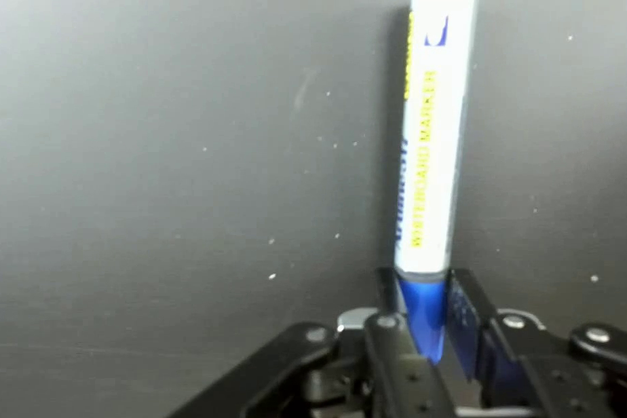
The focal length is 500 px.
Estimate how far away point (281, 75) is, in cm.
16.7
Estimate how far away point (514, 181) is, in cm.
17.8
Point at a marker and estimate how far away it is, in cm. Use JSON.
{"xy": [424, 177], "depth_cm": 15.0}
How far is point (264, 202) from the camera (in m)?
0.18
